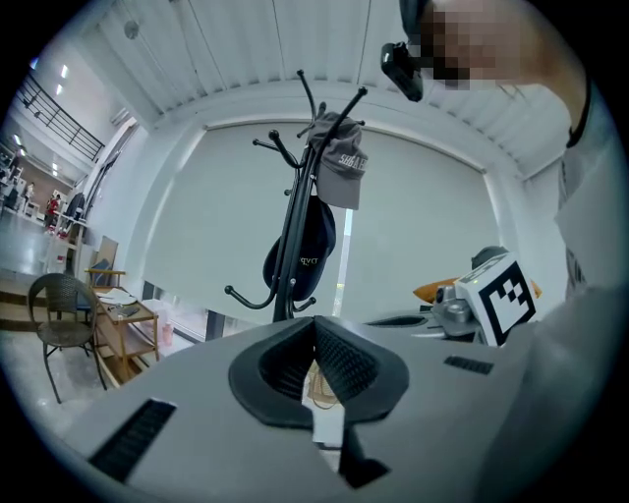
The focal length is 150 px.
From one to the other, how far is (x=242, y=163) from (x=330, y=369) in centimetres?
145.4

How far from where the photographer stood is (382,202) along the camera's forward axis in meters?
1.005

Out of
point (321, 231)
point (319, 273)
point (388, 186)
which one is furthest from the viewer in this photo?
point (388, 186)

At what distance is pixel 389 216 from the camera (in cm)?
98.1

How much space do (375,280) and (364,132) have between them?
53.51 inches

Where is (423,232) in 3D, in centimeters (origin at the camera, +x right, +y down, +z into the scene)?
(82.0, -12.0, 95.2)

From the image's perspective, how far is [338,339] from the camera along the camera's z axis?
0.260 ft

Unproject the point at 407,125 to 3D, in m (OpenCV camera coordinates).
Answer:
(0.923, -1.207, 1.049)

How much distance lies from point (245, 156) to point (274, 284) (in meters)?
1.330

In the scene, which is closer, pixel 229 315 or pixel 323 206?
pixel 323 206

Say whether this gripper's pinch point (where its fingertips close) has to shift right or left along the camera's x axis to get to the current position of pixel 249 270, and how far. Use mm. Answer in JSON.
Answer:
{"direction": "left", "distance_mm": 416}

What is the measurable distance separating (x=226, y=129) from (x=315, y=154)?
1.763m

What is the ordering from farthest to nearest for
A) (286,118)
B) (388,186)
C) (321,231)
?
(286,118)
(388,186)
(321,231)

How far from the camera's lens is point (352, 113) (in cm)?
109.4

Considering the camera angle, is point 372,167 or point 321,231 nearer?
point 321,231

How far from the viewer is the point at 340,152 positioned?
0.997 feet

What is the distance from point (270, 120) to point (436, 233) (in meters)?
1.858

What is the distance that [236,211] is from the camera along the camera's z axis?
1000mm

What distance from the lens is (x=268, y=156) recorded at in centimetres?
111.6

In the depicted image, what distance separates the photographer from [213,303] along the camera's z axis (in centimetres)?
85.8

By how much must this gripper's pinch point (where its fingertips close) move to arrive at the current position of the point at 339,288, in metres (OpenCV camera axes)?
(0.156, 0.192, 0.772)

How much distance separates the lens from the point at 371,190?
3.379ft

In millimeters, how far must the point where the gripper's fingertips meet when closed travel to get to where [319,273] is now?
198

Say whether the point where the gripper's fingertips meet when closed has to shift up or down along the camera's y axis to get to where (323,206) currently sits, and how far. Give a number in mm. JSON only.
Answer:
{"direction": "up", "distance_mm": 153}

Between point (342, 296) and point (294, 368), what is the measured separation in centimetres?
84.1

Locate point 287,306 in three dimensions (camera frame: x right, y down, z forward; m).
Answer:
(-0.050, 0.113, 0.277)

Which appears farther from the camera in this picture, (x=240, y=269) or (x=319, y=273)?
(x=240, y=269)
